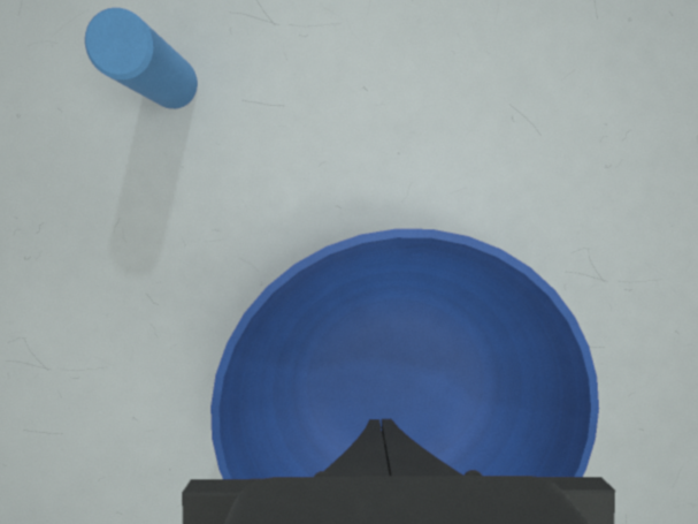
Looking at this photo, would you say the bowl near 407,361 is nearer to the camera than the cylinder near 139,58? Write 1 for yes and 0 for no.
0
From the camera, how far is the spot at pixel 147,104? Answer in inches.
6.1 inches
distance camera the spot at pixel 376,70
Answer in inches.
6.1 inches
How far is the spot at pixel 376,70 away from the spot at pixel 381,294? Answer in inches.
3.5 inches
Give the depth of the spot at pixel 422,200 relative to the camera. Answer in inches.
6.4 inches
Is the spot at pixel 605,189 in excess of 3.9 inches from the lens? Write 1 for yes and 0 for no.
1
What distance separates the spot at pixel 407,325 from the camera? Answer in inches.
6.5 inches
